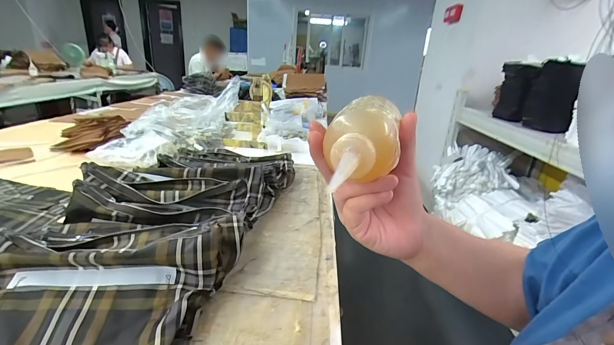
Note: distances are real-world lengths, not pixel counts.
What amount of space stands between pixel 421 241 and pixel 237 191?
1.337ft

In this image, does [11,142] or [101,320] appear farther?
[11,142]

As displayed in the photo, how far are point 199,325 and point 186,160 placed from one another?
523 millimetres

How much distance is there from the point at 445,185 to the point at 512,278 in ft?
5.314

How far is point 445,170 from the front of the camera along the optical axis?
5.981 feet

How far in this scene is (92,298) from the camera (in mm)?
402

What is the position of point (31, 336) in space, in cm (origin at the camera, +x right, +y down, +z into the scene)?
(-32.8, 19.6, 36.1)

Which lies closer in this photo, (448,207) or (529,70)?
(529,70)

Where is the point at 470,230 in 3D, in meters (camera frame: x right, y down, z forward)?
(0.826, 0.291, 1.535)

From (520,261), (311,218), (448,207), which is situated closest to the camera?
(520,261)

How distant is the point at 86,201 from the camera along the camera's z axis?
1.717ft

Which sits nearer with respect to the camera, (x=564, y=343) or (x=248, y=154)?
(x=564, y=343)

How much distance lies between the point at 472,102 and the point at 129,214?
2.010m

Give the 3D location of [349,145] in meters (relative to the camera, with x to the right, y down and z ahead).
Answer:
(0.029, -0.018, 0.204)

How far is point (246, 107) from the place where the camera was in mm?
1345

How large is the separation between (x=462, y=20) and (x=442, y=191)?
4.143 ft

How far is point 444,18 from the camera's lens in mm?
2295

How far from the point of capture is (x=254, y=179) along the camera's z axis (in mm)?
662

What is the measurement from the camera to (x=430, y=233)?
0.979 ft

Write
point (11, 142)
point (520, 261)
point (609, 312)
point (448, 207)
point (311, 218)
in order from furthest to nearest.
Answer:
point (448, 207), point (11, 142), point (311, 218), point (520, 261), point (609, 312)

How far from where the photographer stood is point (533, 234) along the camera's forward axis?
1236mm

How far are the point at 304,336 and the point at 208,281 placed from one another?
153 millimetres

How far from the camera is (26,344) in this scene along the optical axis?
353 mm
